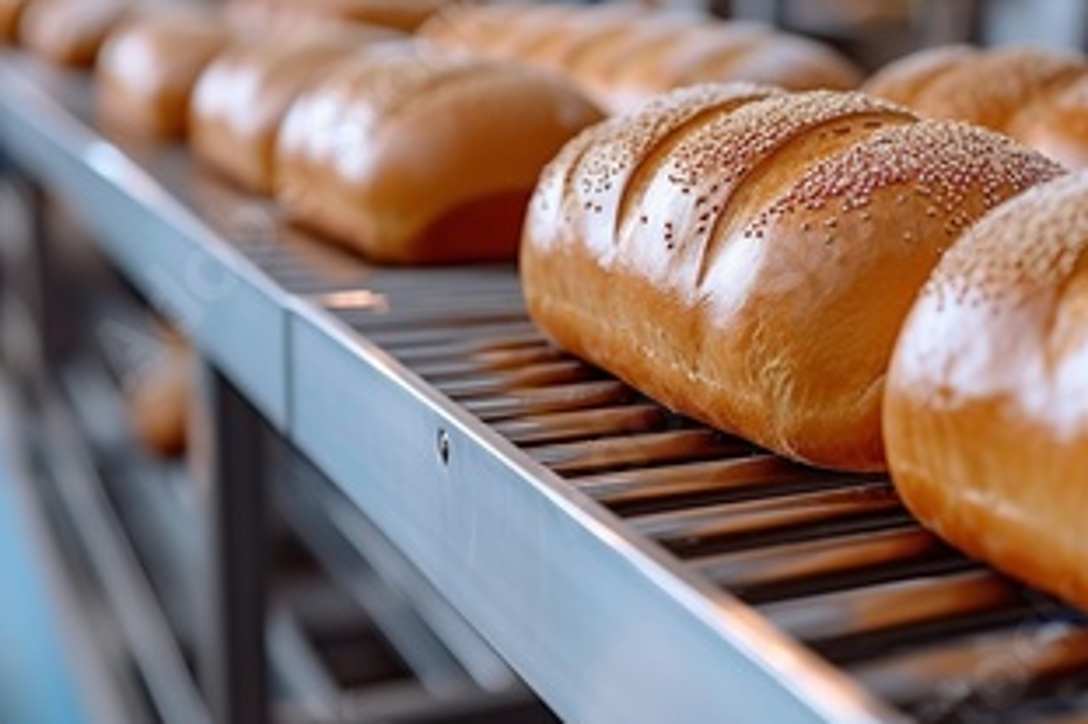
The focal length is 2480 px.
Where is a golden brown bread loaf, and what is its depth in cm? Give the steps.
Location: (760, 253)
Edges: (530, 295), (1054, 169)
Apparent size = √((1054 − 530)² + (295 − 169)²) = 539 px
True size ≈ 20.5 cm
Depth = focal length × true size ÷ apparent size = 2480 × 20.5 ÷ 539 = 94.3 cm
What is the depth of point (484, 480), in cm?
91.6
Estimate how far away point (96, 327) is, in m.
2.452
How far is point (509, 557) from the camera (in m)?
0.898
